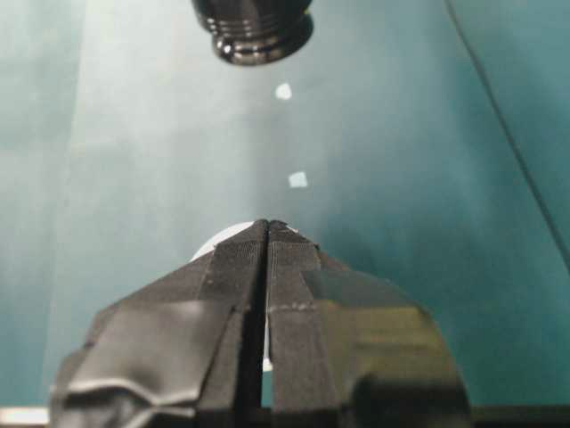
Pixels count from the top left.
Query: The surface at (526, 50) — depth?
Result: 43.2 centimeters
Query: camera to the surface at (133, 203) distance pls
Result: 42.1 centimeters
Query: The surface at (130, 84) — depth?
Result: 49.7 centimeters
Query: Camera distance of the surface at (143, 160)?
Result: 44.2 centimeters
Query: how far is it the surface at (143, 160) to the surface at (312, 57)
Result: 16.6 centimeters
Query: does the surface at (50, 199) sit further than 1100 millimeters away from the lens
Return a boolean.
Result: false
